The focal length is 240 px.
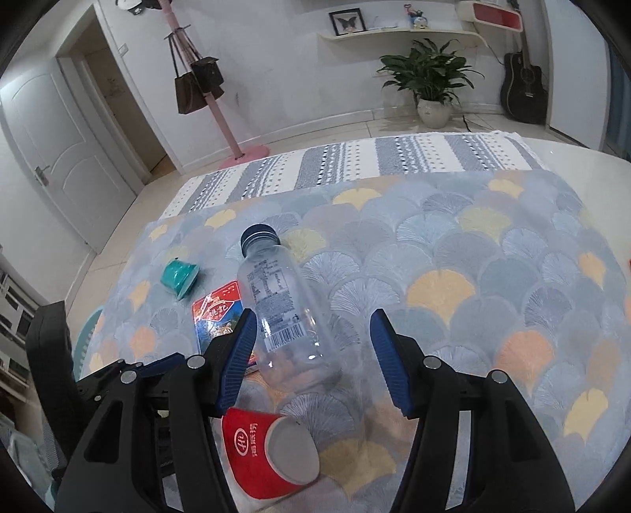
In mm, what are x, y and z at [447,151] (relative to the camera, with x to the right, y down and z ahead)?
(202, -161, 307)

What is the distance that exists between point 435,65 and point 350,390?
130.1cm

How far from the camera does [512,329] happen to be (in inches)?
5.31

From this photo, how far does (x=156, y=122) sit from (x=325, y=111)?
4.248ft

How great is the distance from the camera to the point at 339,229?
251 millimetres

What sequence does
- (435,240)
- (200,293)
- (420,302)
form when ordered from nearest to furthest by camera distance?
1. (420,302)
2. (435,240)
3. (200,293)

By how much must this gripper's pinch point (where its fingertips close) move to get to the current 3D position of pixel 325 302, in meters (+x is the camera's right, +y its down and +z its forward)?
(0.008, 0.002, 0.077)

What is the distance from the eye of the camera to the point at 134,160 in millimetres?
1930

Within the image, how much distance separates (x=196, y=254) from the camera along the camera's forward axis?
0.299 m

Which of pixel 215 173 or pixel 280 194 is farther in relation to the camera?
pixel 215 173

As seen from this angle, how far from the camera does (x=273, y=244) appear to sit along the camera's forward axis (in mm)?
227

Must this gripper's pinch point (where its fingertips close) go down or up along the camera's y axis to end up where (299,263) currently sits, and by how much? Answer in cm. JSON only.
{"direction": "up", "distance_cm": 3.1}

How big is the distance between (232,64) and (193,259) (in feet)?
4.844

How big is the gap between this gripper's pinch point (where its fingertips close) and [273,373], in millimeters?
49

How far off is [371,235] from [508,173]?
0.228 metres

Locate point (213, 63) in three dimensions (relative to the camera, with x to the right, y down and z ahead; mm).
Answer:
(-551, -1050, 917)

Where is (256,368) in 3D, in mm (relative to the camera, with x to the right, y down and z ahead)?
(-47, 89, 177)

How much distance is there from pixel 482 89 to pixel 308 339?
5.934 ft

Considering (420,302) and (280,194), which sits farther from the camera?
(280,194)

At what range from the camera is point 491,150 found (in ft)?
0.928

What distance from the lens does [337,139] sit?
4.207ft

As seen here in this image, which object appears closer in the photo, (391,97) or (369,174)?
(369,174)

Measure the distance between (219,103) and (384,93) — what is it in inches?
42.16

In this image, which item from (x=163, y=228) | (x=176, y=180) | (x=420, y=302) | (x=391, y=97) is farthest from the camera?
(x=176, y=180)

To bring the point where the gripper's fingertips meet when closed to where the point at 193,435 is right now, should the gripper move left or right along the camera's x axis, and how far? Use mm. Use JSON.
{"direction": "left", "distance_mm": 32}

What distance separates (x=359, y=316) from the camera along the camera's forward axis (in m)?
0.188

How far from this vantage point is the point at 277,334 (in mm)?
151
